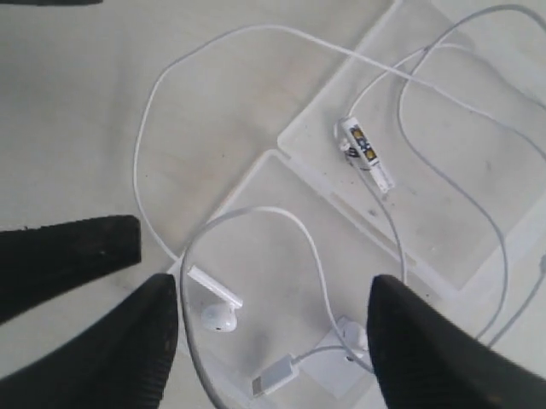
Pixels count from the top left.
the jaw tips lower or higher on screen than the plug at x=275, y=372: higher
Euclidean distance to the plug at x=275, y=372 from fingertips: 79 mm
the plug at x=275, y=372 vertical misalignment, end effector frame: down by 66 mm
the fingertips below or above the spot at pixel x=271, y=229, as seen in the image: below
